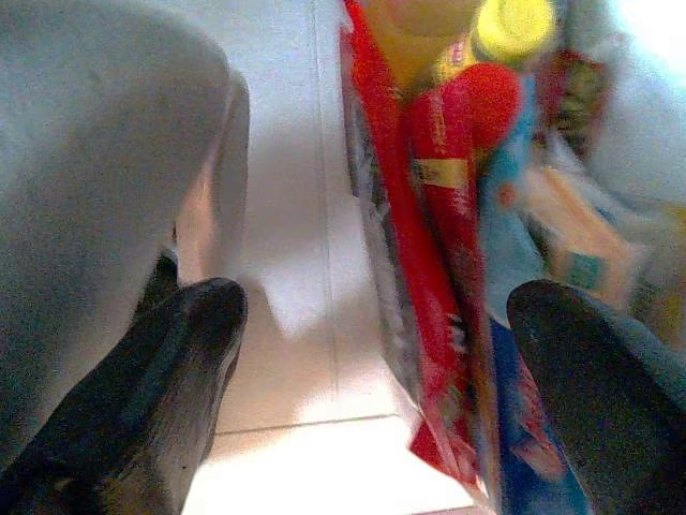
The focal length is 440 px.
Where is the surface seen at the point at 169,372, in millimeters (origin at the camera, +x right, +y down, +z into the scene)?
(-26, 18, 65)

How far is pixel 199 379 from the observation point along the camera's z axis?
0.247 ft

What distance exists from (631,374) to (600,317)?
1.3 centimetres

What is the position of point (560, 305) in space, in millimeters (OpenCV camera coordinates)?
(42, 11, 83)

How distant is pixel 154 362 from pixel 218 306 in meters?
0.021

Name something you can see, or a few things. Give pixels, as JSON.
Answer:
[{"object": "yellow-capped bottle", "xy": [516, 27]}]

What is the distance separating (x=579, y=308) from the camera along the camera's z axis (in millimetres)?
79

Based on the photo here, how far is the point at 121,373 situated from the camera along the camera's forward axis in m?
0.063

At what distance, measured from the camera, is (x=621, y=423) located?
6.5cm

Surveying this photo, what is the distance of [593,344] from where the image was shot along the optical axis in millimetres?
71

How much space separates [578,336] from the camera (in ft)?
0.247

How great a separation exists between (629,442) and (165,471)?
2.69 inches

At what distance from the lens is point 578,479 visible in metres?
0.077

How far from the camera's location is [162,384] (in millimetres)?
63
